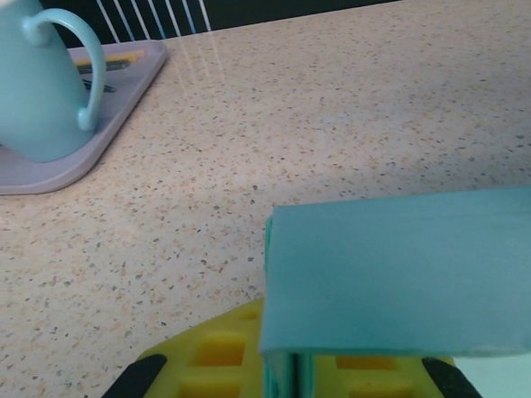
**Is the gripper's left side, from the camera's view, the side facing the blue mug?**
yes

**Were the blue mug moved across to the gripper's other side, would it appear right of the gripper in the image?**
yes

**Is less or more of the lilac tray at pixel 22,176 found on the photo's right half than on its left half?**
less

